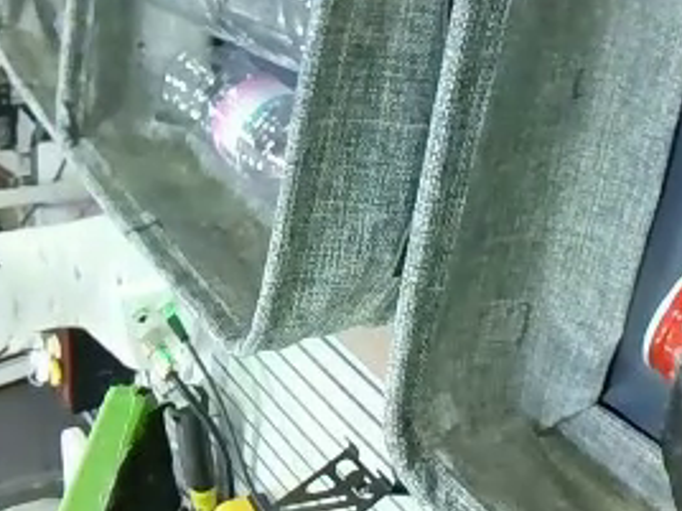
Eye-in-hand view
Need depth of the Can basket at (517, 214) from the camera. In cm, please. Roughly 34.0cm.
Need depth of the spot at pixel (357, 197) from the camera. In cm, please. Roughly 35.6cm.
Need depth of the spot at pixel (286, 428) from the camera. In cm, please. Roughly 85.1cm.
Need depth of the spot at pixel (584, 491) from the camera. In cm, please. Roughly 35.8cm.
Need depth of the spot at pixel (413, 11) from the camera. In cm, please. Roughly 33.4cm.
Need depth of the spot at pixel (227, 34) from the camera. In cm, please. Roughly 54.9cm.
